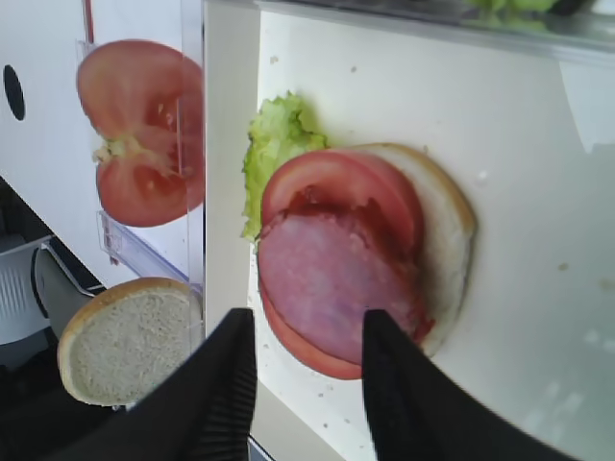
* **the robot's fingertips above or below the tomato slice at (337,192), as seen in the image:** below
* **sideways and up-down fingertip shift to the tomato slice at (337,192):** 1.0 cm to the right and 2.3 cm up
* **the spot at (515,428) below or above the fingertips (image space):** below
